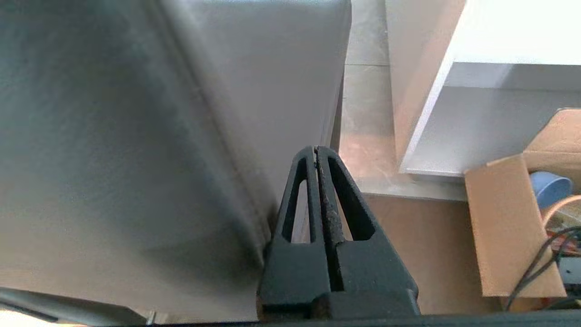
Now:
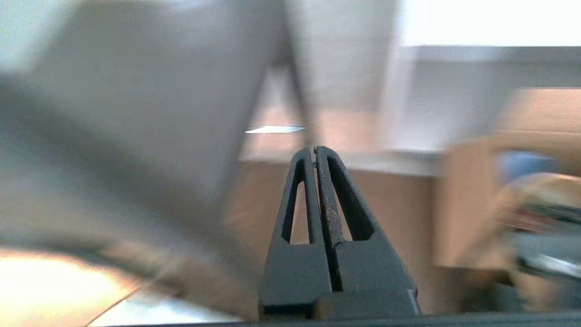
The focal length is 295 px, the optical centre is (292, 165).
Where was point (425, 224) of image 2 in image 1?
[446, 249]
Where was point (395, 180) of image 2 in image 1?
[409, 204]
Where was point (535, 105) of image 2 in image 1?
[563, 125]
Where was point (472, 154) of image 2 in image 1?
[497, 175]
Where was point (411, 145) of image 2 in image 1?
[428, 167]
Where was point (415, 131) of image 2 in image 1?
[430, 152]
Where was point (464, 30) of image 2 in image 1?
[507, 48]
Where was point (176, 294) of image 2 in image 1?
out of view
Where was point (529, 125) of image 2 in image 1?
[553, 145]
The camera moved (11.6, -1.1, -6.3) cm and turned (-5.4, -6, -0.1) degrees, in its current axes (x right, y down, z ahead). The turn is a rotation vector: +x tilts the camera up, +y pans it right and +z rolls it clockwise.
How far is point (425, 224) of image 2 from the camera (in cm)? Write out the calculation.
In image 1: (446, 249)
Lens distortion: small
With the camera's turn undone = (446, 249) rotated by (5.4, 6, 0.1) degrees = (483, 224)
Disparity in x = 483 - 425 = 58 px
Pixels from centre = 483 - 292 = 191 px
Depth = (focal length · move right - pixels from centre · move ahead) / disparity = (295 · 11.6 - 191 · (-6.3)) / 58 = (3422 - (-1203.3)) / 58 = 4625.3 / 58 = 79.7 cm
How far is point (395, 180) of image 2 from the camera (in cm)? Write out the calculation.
In image 1: (409, 204)
Lens distortion: small
With the camera's turn undone = (409, 204) rotated by (5.4, 6, 0.1) degrees = (445, 177)
Disparity in x = 445 - 395 = 50 px
Pixels from centre = 445 - 292 = 153 px
Depth = (focal length · move right - pixels from centre · move ahead) / disparity = (295 · 11.6 - 153 · (-6.3)) / 50 = (3422 - (-963.9)) / 50 = 4385.9 / 50 = 87.7 cm
